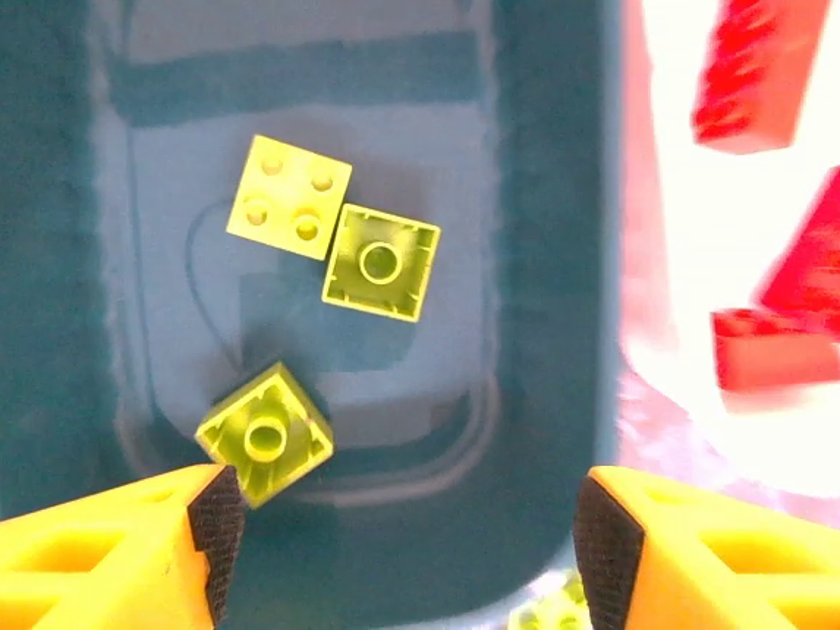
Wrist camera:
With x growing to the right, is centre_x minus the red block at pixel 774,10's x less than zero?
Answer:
Yes
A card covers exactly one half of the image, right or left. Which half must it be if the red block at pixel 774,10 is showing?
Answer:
Left
